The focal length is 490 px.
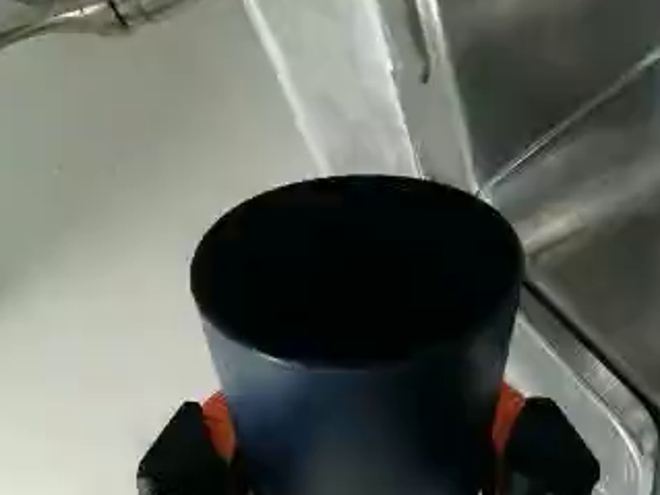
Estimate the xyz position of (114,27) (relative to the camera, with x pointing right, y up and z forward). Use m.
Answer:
(-0.131, 0.133, 0.323)

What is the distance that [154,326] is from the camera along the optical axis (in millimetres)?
565

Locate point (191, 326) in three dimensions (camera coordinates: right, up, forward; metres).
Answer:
(-0.159, -0.092, 0.577)

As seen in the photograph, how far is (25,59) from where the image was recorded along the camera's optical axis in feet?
1.36

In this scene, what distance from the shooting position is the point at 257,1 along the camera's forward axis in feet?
1.37

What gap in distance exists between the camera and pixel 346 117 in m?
0.48

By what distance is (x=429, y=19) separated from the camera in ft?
1.08

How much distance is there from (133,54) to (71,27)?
0.12 metres

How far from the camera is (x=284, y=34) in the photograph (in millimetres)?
432

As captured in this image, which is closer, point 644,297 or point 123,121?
point 644,297

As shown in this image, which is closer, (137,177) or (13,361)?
(137,177)

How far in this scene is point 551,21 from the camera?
0.34 m

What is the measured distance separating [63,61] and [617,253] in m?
0.45

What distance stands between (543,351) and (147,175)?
37.9cm

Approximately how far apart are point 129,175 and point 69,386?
0.882 feet

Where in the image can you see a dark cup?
(379, 491)

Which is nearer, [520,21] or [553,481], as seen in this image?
[553,481]

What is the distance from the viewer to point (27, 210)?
1.539 feet
